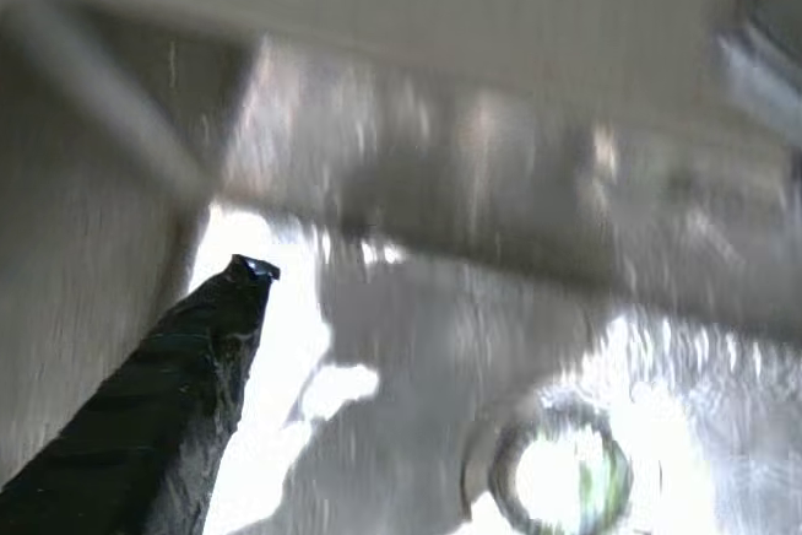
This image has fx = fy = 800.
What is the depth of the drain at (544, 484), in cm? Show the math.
Real size ≈ 8.2 cm
Edge pixels: (499, 508), (619, 445)
Apparent size = sqrt((619 - 499)^2 + (508 - 445)^2) = 136 px
Depth = focal length * real size / apparent size = 800 * 8.2 / 136 = 48.2 cm
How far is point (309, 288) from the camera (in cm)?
47.8
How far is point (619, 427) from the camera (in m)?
0.482
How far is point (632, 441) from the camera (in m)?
0.482
